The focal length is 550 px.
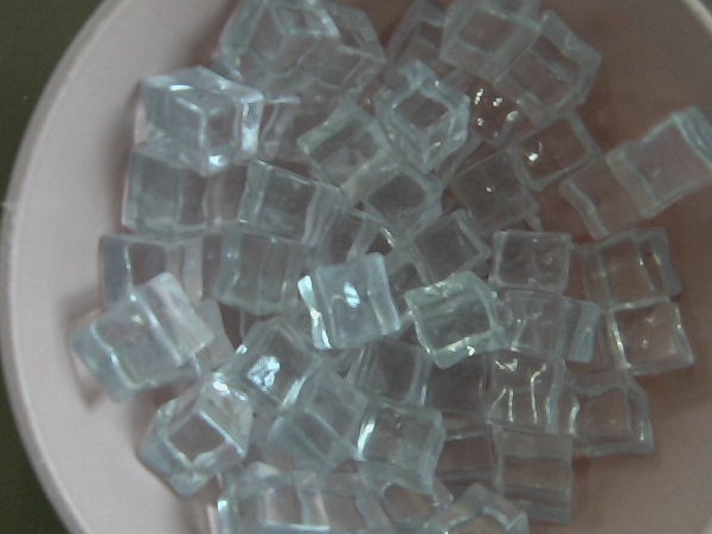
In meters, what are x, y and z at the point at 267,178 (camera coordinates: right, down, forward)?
(-0.027, -0.027, 0.166)

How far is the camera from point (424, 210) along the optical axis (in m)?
0.187

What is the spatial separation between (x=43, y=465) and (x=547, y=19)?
0.183 m

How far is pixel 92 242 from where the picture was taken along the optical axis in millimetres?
147

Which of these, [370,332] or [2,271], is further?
[370,332]

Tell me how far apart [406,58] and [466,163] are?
1.59 inches

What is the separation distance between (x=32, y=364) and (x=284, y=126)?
0.095 metres

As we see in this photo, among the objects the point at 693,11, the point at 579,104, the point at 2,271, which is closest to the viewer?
the point at 2,271

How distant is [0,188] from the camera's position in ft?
0.664

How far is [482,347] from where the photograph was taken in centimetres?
18.5

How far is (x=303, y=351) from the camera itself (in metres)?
0.174

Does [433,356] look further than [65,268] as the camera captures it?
Yes

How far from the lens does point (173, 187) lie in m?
0.153

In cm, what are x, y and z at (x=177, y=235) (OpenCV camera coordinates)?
(-5.2, -0.9, 15.9)

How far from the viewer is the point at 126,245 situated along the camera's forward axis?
150 mm

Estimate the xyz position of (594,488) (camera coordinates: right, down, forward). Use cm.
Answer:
(8.4, 7.8, 19.1)

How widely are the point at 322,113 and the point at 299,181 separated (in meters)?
0.023

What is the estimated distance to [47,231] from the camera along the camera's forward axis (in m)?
0.130

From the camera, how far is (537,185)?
0.624 ft

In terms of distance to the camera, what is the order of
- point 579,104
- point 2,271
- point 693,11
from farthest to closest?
point 579,104
point 693,11
point 2,271

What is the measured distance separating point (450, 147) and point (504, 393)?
0.282 feet

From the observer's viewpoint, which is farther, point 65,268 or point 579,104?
point 579,104

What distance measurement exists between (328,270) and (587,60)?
0.106 m
